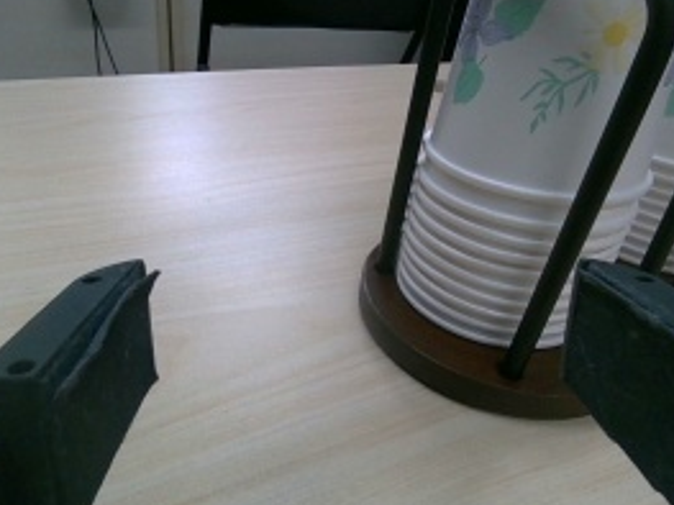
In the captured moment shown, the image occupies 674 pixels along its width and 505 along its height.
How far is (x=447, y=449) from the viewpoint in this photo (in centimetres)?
16.5

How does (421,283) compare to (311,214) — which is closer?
(421,283)

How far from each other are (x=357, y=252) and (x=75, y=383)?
0.640 ft

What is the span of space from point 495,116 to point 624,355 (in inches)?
3.63

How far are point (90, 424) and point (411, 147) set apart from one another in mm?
146

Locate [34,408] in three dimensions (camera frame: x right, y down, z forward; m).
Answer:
(-0.034, 0.017, 0.059)

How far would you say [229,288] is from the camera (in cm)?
22.1

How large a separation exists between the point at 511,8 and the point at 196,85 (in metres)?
0.348

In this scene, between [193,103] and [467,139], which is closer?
[467,139]

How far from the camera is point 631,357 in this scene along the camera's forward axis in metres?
0.083

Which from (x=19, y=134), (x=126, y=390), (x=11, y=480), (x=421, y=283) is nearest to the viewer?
(x=11, y=480)

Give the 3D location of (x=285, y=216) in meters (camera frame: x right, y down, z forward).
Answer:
(-0.026, -0.018, 0.277)

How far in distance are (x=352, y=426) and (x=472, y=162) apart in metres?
0.087

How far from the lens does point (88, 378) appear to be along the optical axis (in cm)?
6.8

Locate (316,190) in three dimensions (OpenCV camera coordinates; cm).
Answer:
(-1.2, -3.4, 30.5)

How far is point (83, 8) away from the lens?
130.1cm

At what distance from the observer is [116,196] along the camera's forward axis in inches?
10.91

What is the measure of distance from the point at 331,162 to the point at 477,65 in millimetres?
186

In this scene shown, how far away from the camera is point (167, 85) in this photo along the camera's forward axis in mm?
442

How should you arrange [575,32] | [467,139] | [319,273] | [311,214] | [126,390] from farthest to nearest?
[311,214] → [319,273] → [467,139] → [575,32] → [126,390]

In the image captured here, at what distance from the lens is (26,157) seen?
0.305 m

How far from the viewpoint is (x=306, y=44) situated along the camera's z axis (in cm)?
154.5
